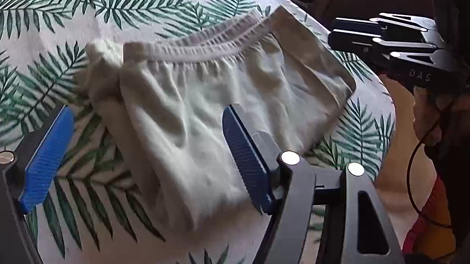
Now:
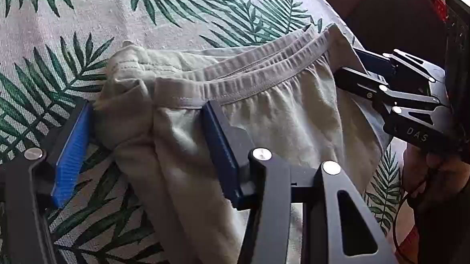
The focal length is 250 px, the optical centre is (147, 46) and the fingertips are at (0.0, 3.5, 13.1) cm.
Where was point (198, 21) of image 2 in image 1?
[153, 24]
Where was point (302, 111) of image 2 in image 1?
[247, 77]
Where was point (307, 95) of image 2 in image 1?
[251, 65]
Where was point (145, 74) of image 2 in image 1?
[111, 55]
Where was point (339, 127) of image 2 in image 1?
[285, 85]
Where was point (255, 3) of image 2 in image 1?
[203, 4]
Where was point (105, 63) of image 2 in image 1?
[87, 56]
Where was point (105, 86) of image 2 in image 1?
[85, 68]
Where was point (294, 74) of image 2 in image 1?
[239, 51]
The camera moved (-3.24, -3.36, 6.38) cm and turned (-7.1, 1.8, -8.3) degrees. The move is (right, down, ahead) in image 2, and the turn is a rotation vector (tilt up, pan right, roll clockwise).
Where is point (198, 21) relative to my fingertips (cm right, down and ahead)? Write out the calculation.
Match in image 1: (153, 24)
Lens distortion: small
With the camera's turn undone = (153, 24) rotated by (7.1, -1.8, 8.3) degrees = (151, -7)
Shift in x = 151 - 198 = -47 px
Pixels from centre = 151 - 147 = 4 px
Depth = (focal length · move right - pixels from centre · move ahead) / shift = (250 · (-3.24) - 4 · 6.38) / (-47) = (-810 - 25.52) / (-47) = -835.52 / (-47) = 17.8 cm
Right of the camera = (x - centre x) · depth / focal length = (198 - 147) · 17.8 / 250 = 3.6 cm
Down from the camera = (y - centre y) · depth / focal length = (21 - 46) · 17.8 / 250 = -1.8 cm
Offset = (right, down, depth) - fingertips = (3.6, -1.8, 17.8) - (0.0, 3.5, 13.1) = (3.6, -5.3, 4.7) cm
Between the fingers? no
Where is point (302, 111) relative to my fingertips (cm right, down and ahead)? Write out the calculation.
Match in image 1: (247, 77)
Lens distortion: too large to triangulate
Estimated depth ≈ 13.1 cm
Right of the camera ≈ 9.8 cm
Down from the camera ≈ 4.1 cm
Offset = (right, down, depth) - fingertips = (9.8, 4.1, 13.1) - (0.0, 3.5, 13.1) = (9.8, 0.6, 0.0) cm
Between the fingers? no
